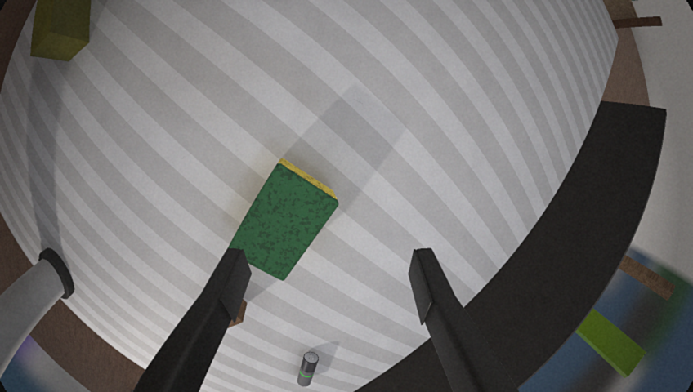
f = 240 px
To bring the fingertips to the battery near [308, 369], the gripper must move 4 centimeters left, 26 centimeters down and 5 centimeters forward.
